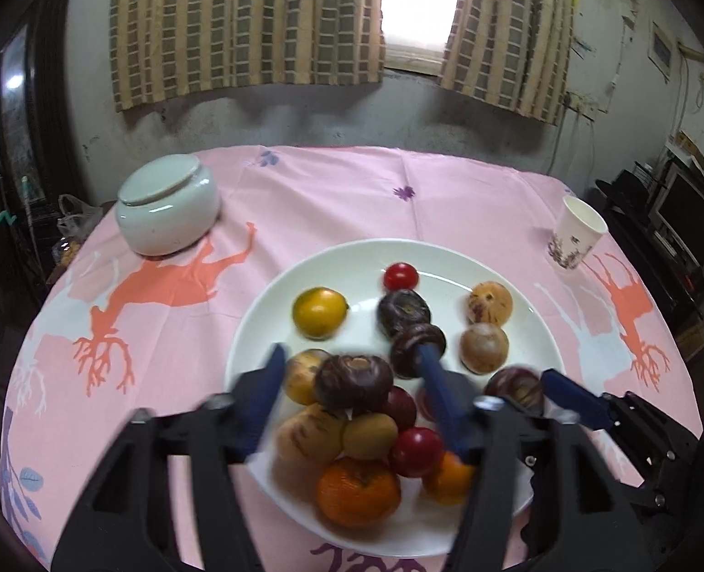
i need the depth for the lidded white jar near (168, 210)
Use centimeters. 24.0 cm
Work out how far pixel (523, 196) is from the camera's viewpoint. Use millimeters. 400 mm
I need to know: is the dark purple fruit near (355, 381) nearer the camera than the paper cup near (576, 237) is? yep
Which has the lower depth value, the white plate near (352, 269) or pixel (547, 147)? the white plate near (352, 269)
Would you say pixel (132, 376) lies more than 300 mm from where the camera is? nope
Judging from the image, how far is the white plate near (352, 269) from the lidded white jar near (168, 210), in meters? 0.204 m
